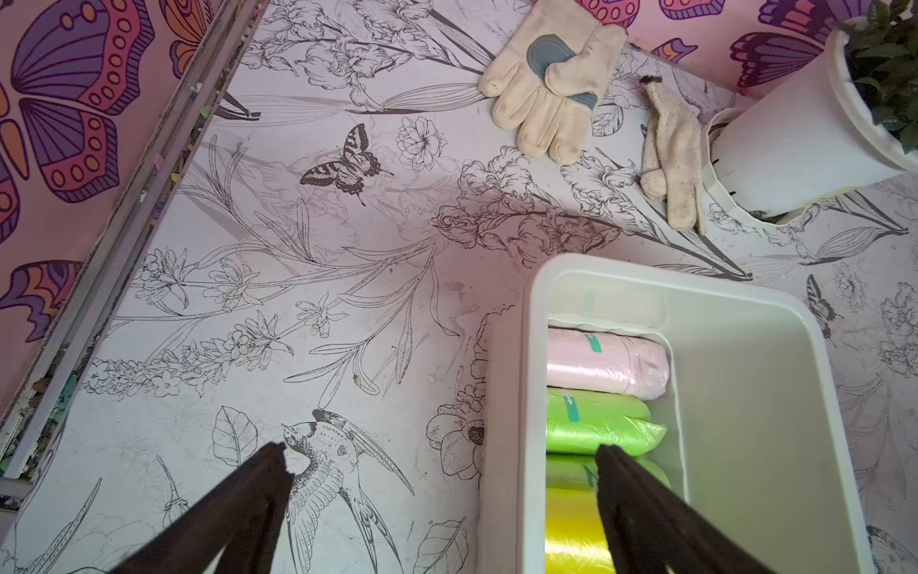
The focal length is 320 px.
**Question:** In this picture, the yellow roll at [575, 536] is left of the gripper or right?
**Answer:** right

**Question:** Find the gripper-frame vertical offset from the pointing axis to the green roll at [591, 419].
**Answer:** 5.2 inches down

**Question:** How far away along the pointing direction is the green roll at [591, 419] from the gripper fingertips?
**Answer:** about 5.1 inches

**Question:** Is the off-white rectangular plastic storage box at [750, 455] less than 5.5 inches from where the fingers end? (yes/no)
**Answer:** no

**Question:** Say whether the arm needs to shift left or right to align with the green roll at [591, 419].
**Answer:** right

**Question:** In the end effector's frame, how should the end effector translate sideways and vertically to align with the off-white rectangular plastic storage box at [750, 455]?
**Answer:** 8.8 inches to the right / 4.8 inches down

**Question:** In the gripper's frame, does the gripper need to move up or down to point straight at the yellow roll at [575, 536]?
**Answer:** down

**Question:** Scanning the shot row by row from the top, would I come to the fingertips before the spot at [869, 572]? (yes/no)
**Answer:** yes

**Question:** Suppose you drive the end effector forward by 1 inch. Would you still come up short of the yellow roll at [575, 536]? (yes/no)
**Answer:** yes

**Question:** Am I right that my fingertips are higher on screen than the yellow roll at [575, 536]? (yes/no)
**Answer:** yes

